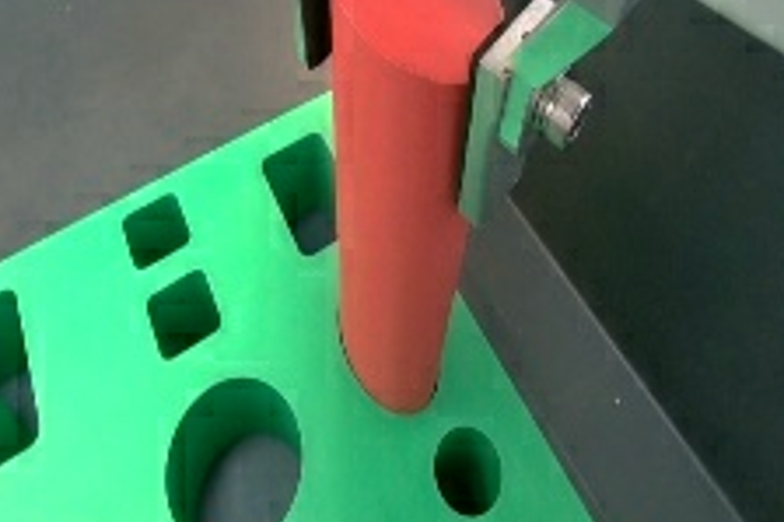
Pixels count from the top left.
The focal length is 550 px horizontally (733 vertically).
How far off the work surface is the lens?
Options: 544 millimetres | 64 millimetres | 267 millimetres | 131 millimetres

267 millimetres

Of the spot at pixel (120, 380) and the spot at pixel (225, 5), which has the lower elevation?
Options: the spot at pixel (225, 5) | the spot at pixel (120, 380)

the spot at pixel (225, 5)

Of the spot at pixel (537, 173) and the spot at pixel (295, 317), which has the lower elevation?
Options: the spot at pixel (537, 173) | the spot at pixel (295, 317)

the spot at pixel (537, 173)

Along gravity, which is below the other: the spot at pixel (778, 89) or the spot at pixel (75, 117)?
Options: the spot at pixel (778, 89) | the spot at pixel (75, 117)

the spot at pixel (75, 117)

